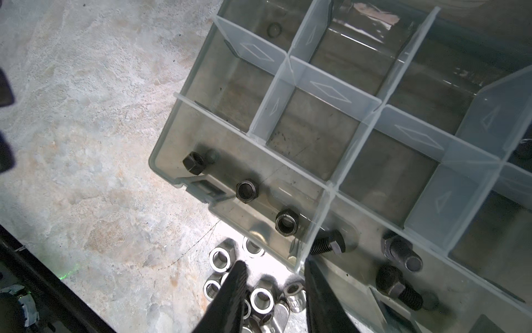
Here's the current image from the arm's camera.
If I tell someone standing where the camera is to look right of the black screw at (331, 243) to find the black nut at (194, 163), is that correct advice?
Answer: No
Name the side of the black screw at (331, 243) where the black nut at (194, 163) is, left or right.
Answer: Left
